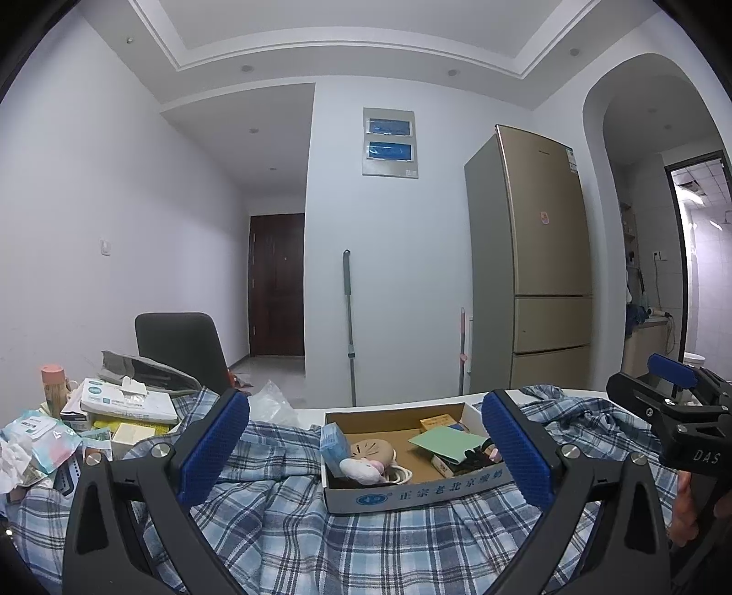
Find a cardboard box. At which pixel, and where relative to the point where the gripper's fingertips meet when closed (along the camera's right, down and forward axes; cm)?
(411, 492), offset (4.8, 15.2, 11.0)

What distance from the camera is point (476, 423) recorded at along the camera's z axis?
0.394m

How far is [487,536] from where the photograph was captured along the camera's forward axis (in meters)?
0.181

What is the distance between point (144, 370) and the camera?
1.343 ft

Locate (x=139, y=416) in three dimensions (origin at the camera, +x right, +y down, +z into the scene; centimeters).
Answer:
(-33.8, 16.1, 29.6)

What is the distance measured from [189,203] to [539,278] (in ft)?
9.260

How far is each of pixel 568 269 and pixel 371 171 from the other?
1.178 m

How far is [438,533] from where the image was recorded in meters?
0.201

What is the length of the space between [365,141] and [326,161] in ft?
0.871

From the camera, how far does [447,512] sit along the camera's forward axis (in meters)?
0.231

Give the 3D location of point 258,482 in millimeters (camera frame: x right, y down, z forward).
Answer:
(-121, 195, 258)

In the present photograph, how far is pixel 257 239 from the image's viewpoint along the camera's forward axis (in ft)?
13.108

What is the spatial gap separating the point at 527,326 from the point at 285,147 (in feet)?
8.737

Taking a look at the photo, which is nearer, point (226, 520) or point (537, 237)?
point (226, 520)

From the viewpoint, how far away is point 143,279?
157.2cm

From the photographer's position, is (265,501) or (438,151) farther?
(438,151)

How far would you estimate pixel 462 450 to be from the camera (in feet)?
1.008

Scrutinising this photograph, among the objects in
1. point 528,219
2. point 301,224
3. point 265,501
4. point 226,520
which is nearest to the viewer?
point 226,520

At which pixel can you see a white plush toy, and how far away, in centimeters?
(361,467), 24.1 centimeters
